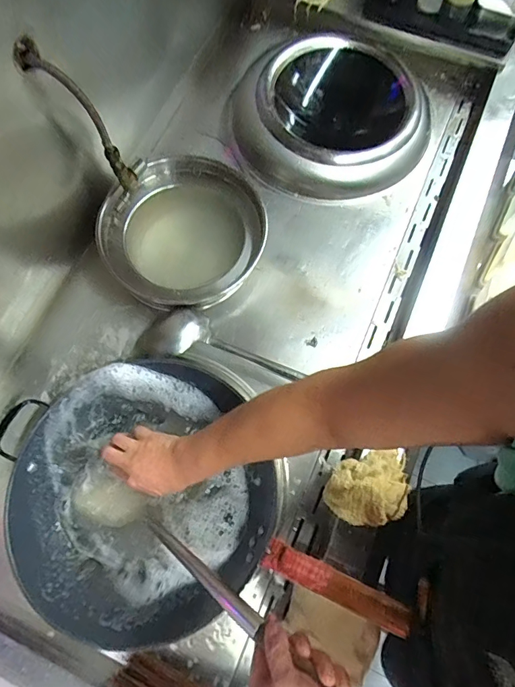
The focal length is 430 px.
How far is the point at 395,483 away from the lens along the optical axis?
65.0 centimetres

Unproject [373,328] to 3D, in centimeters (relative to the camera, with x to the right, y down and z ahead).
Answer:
(21.9, -2.7, 81.4)

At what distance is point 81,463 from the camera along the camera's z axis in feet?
2.253

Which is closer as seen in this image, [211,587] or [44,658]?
[211,587]

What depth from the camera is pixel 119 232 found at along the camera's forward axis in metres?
0.820

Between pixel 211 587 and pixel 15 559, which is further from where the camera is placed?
pixel 15 559

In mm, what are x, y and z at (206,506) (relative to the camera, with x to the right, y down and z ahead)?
(-77, 247, 653)

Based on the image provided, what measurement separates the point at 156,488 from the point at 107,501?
0.330 ft

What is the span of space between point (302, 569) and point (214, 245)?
60.9 cm

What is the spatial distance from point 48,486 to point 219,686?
1.292 feet

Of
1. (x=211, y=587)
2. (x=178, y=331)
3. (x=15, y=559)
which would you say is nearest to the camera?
(x=211, y=587)

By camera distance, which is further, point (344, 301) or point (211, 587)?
point (344, 301)

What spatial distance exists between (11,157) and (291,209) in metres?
0.516

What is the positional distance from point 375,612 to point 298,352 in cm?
43.3

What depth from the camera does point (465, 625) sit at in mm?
589

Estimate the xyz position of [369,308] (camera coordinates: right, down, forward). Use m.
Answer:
(0.215, -0.067, 0.832)

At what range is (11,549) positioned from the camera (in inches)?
23.33

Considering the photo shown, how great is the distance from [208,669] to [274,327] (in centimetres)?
56.5

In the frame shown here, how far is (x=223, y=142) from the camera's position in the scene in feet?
3.117

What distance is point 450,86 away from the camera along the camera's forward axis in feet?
3.087

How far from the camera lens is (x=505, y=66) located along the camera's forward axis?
917 millimetres

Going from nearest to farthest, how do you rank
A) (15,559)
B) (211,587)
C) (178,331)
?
(211,587)
(15,559)
(178,331)

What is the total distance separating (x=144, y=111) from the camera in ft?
3.110
